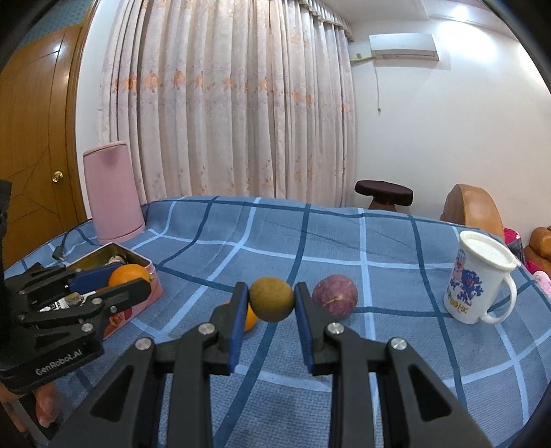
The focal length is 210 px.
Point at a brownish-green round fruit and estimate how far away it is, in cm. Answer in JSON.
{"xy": [270, 294], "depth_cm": 10.9}
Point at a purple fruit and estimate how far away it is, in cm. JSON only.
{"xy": [335, 293], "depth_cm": 19.1}
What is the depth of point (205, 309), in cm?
23.0
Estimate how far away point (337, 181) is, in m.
2.153
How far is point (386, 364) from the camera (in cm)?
6.0
